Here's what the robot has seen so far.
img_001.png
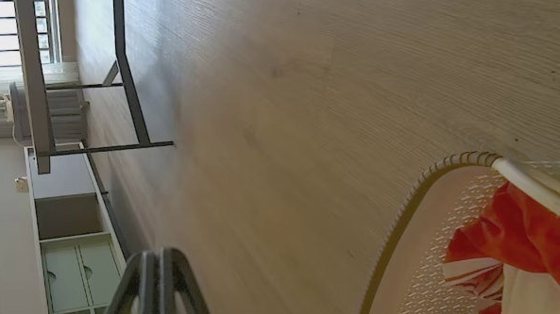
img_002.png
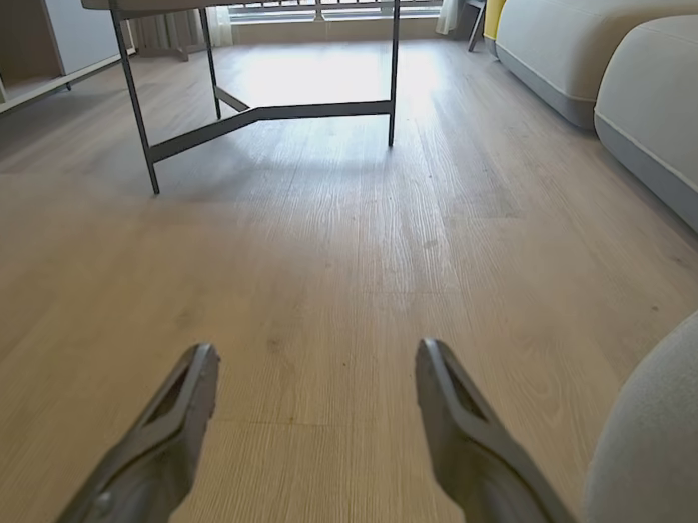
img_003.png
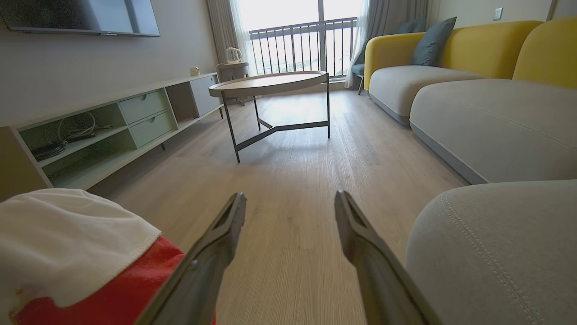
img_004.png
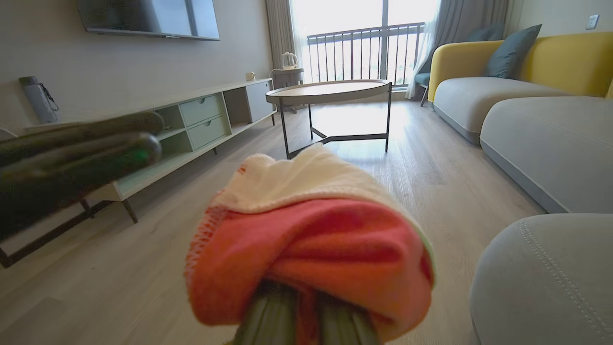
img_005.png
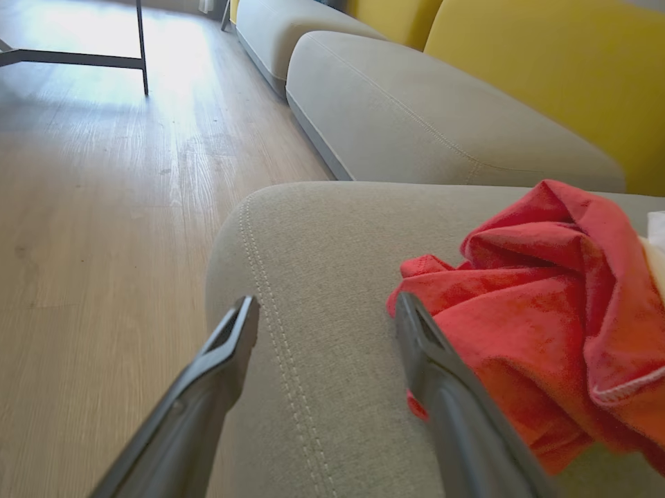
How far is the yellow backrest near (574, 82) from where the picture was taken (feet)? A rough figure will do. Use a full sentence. The camera is separated from the yellow backrest near (574, 82) by 3 ft.
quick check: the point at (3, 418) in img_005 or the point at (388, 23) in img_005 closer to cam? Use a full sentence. Comparing the point at (3, 418) in img_005 with the point at (388, 23) in img_005, the nearer to the camera is the point at (3, 418) in img_005.
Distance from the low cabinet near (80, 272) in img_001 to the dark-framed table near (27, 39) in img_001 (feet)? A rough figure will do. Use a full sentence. The dark-framed table near (27, 39) in img_001 and the low cabinet near (80, 272) in img_001 are 3 ft apart.
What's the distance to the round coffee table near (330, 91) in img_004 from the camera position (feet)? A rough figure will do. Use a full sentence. Measured from the camera, the round coffee table near (330, 91) in img_004 is 4 ft away.
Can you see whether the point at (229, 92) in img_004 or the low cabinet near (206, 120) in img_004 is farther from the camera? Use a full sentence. Comparing how far the point at (229, 92) in img_004 and the low cabinet near (206, 120) in img_004 are from the camera, the farther is the point at (229, 92) in img_004.
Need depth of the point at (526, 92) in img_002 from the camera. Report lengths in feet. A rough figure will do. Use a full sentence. The range from the camera to the point at (526, 92) in img_002 is 6 ft.
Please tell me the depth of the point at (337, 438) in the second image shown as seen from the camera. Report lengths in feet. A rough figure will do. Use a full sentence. The estimated depth of the point at (337, 438) in the second image shown from the camera is 2 ft.
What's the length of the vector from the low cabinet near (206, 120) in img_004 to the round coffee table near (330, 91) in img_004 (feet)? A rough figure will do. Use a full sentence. The Euclidean distance from the low cabinet near (206, 120) in img_004 to the round coffee table near (330, 91) in img_004 measures 3 ft.
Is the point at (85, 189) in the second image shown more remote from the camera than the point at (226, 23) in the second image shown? no
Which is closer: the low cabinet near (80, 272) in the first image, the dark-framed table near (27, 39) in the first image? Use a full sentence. Of the two, the low cabinet near (80, 272) in the first image and the dark-framed table near (27, 39) in the first image, the one nearest the camera is the dark-framed table.
